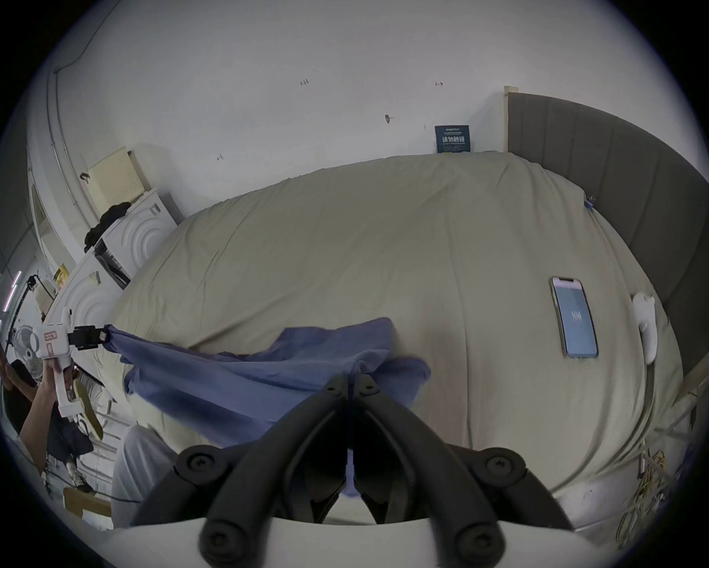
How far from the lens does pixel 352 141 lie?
3.047ft

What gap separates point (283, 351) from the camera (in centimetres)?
29.3

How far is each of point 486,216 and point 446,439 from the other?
429 millimetres

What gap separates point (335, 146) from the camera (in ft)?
3.14

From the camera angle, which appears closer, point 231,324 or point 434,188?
point 231,324

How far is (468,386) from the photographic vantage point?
0.21 metres

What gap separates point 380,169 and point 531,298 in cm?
71.2

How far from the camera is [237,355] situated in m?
0.31

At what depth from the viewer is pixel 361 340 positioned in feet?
0.91

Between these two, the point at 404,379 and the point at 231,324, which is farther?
the point at 231,324

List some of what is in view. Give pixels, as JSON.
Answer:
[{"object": "headboard", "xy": [603, 160]}, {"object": "phone", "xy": [574, 318]}]

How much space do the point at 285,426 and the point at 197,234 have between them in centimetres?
104.8

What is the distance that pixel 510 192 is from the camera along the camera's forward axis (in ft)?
1.45

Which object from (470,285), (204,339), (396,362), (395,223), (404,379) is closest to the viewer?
(404,379)

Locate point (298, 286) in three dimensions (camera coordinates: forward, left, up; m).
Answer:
(0.389, 0.104, -0.005)

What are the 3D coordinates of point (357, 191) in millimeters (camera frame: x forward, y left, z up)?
(634, -11, 290)

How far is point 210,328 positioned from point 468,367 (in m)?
0.46

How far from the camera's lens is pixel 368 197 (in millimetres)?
582
